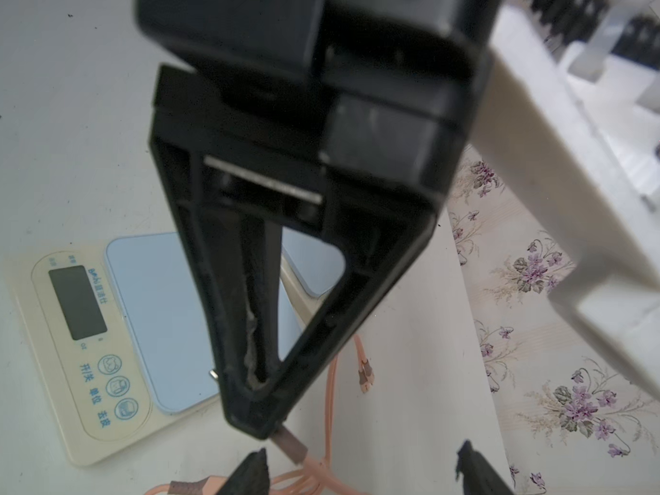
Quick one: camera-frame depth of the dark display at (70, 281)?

Estimated at 8 in.

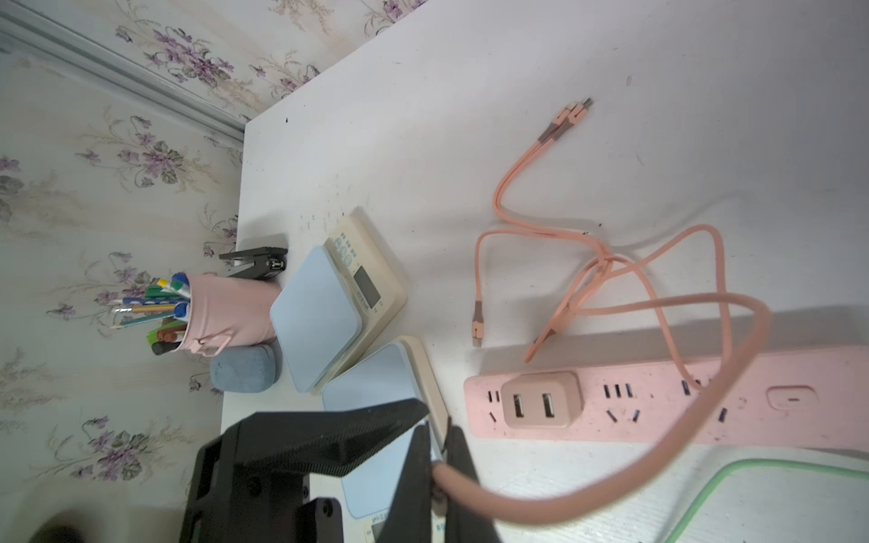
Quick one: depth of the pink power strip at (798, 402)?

Estimated at 6 in.

